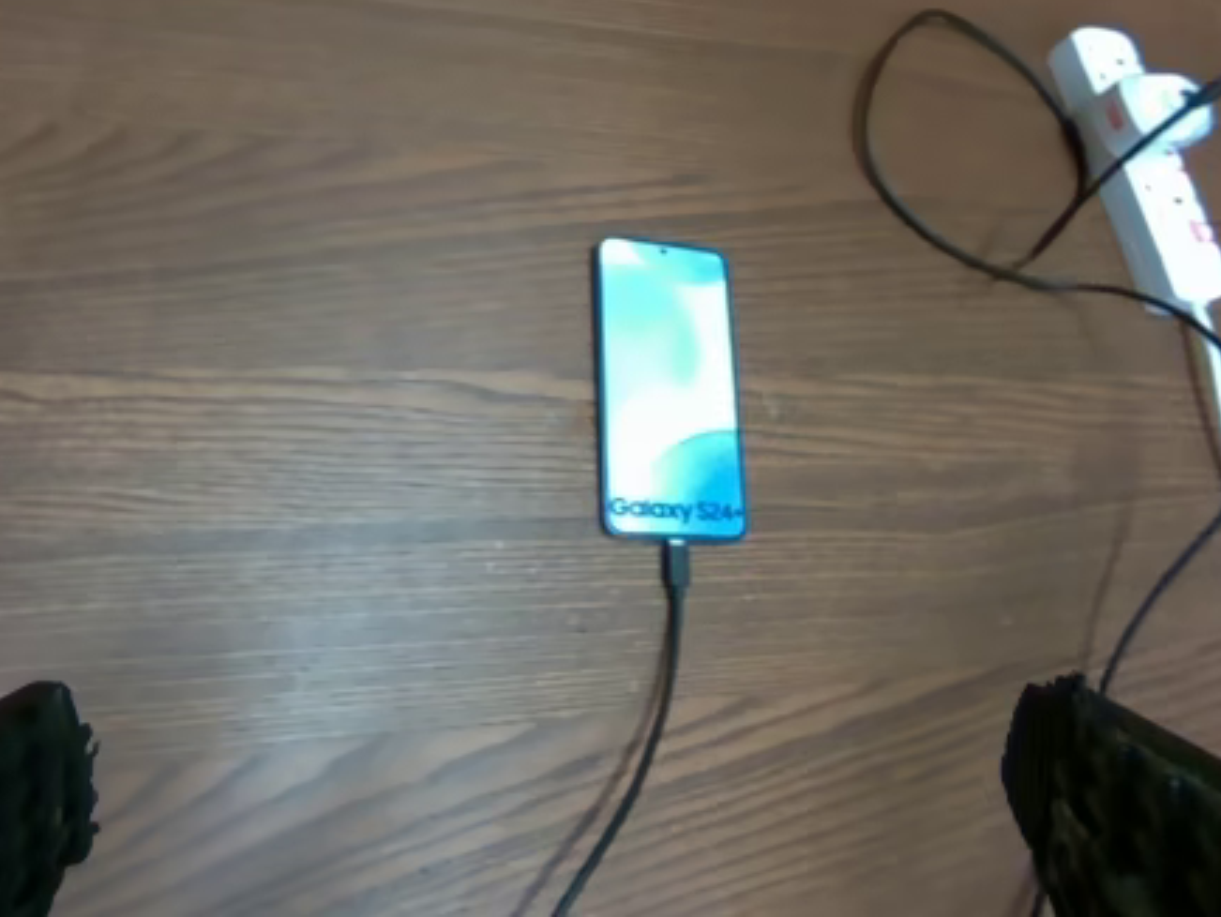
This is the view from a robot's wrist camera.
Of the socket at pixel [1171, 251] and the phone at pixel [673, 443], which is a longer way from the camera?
the socket
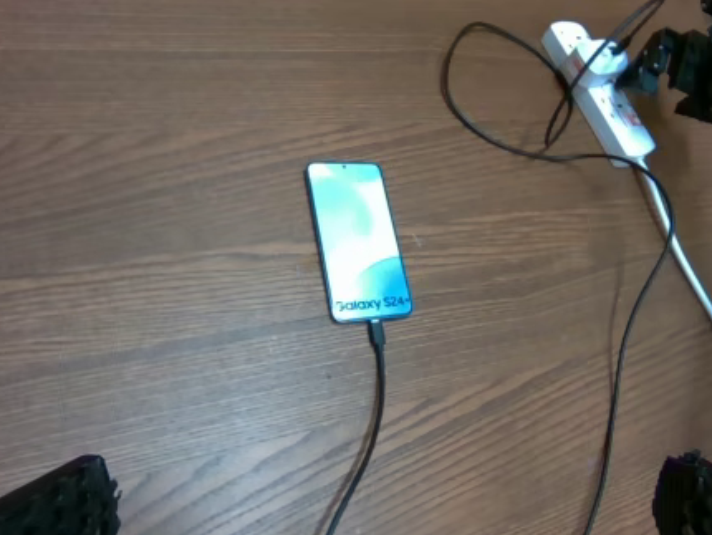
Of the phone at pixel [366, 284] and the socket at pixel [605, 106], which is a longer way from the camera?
the socket
